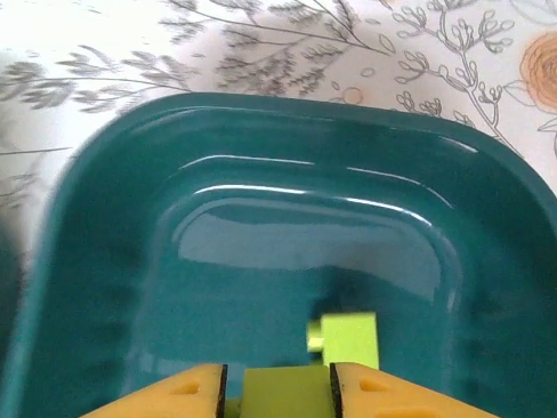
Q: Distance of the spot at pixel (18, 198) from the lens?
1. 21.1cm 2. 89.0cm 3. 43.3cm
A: 1
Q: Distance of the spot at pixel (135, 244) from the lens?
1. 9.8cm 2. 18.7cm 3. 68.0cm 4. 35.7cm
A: 2
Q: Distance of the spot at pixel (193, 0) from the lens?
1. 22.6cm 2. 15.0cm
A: 1
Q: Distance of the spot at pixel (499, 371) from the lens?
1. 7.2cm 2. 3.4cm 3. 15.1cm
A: 3
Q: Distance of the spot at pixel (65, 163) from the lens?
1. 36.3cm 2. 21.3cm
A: 2
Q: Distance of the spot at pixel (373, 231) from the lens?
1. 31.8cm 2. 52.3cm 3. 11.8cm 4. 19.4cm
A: 4
